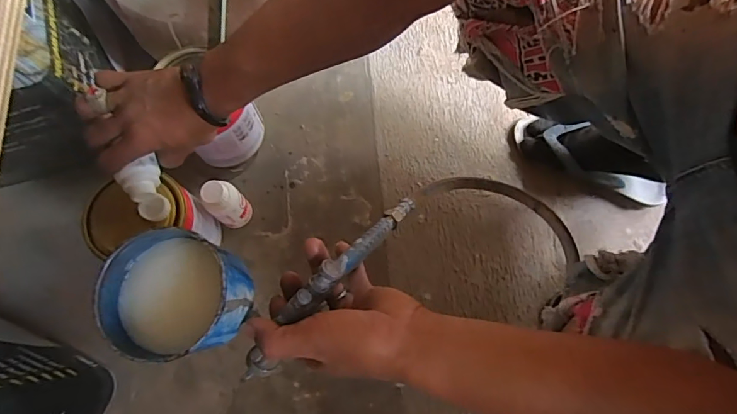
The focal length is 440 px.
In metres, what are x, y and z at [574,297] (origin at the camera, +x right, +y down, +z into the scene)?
(0.182, 0.080, 0.389)

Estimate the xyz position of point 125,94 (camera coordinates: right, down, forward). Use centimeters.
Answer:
(-22.3, -10.4, 40.4)

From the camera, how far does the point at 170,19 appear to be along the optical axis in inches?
21.48

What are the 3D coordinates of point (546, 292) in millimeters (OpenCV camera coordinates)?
(261, 125, 646)

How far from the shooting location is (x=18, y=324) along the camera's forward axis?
551 millimetres

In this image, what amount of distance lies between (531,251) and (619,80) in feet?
1.04

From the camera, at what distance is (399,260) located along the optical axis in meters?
0.60

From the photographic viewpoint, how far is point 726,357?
29.1 centimetres

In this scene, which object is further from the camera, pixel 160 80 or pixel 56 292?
pixel 56 292

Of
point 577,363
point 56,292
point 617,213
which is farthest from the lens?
point 617,213

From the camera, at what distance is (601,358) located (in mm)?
265

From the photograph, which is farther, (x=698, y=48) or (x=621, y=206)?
(x=621, y=206)

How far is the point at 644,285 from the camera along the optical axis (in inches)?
13.73

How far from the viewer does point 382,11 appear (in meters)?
0.33

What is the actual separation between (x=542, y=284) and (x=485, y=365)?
0.42 metres

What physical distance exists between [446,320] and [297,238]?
33.5 centimetres

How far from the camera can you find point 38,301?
0.57 meters

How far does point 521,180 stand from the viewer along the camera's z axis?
0.70 m

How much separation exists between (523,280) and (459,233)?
0.12 meters

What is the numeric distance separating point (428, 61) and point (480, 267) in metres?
0.33

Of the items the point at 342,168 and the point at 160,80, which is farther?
the point at 342,168

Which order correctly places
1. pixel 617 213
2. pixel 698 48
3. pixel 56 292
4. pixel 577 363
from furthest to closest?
pixel 617 213 > pixel 56 292 > pixel 698 48 > pixel 577 363

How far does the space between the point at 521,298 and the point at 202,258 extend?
0.48 meters
